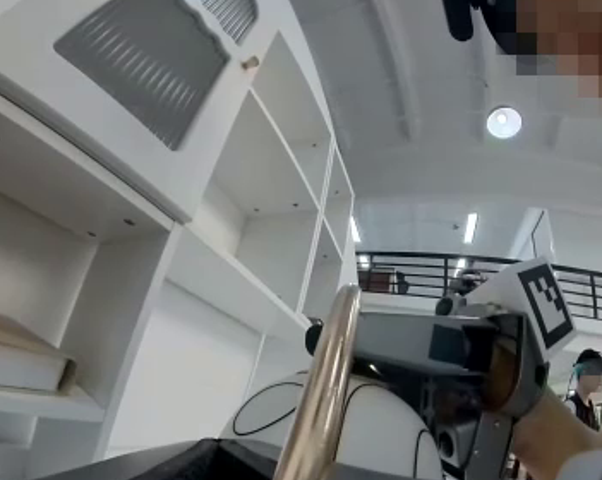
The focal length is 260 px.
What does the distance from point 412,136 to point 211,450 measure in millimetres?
5361

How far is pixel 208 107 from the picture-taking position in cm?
35.4

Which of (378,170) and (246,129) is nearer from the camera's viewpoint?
(246,129)

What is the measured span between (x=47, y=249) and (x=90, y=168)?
244 millimetres

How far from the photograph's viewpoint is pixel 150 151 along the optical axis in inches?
10.17

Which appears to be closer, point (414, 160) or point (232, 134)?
point (232, 134)

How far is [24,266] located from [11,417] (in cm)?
27.1

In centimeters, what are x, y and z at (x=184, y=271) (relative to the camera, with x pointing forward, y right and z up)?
(47.7, -22.8, -5.6)

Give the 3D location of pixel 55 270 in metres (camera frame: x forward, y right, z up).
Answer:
(0.308, -0.403, -0.025)

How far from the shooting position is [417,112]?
4.24 meters

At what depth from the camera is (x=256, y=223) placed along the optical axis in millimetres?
833

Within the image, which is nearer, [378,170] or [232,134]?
[232,134]

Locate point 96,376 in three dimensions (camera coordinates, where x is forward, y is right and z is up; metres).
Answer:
(0.211, -0.236, -0.154)

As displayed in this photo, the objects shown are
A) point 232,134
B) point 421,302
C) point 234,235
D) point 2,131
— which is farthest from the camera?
point 421,302

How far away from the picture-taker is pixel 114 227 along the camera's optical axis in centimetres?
30.6

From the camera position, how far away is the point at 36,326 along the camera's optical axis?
0.26 metres

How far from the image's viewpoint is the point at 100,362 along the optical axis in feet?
0.73

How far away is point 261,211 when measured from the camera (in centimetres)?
82.8

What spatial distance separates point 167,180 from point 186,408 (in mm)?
612

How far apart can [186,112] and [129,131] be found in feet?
0.33

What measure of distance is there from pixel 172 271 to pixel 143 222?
0.24 metres

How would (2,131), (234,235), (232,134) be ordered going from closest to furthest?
(2,131)
(232,134)
(234,235)

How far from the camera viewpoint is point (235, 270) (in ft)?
1.36
